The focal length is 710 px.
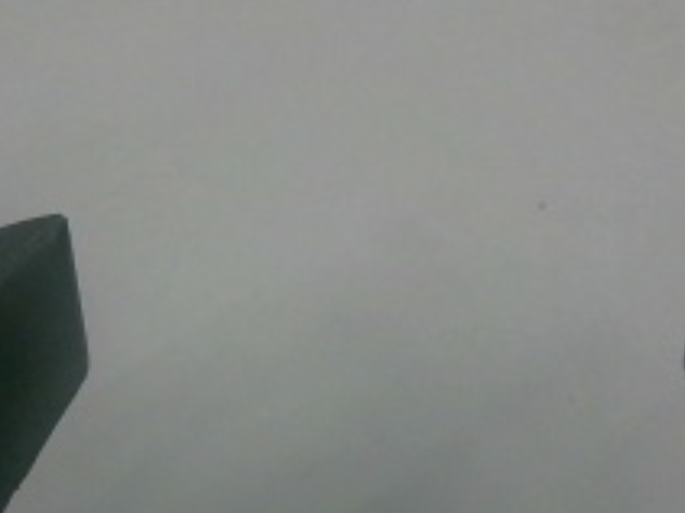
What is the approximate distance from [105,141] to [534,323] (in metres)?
0.13

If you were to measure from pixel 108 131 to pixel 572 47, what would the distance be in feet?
0.50

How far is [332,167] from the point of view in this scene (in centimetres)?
19.7

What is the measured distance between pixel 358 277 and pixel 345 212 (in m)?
0.02

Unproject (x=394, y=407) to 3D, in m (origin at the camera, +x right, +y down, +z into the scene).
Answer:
(0.011, 0.031, 0.144)

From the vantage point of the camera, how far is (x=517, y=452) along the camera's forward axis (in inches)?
5.39

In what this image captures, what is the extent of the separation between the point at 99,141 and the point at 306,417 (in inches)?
4.45

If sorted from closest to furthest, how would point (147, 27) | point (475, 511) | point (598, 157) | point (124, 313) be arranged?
point (475, 511)
point (124, 313)
point (598, 157)
point (147, 27)

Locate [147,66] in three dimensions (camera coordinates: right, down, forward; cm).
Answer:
(-6.5, -6.3, 23.4)

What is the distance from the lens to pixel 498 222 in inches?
7.11

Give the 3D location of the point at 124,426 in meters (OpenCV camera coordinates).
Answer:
(-0.044, 0.035, 0.142)

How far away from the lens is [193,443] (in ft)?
0.46

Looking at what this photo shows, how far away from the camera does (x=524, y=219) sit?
18.1 centimetres

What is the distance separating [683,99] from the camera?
8.47 inches

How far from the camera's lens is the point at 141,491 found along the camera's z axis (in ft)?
0.44

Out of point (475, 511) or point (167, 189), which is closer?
point (475, 511)

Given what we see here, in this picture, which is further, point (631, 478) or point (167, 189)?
point (167, 189)

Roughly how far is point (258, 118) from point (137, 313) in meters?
0.08

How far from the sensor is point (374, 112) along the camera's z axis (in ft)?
0.70

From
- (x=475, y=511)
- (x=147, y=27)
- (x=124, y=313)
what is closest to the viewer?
(x=475, y=511)

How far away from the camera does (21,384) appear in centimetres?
8.1

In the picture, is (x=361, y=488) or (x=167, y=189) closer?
(x=361, y=488)

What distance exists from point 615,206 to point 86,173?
144 millimetres
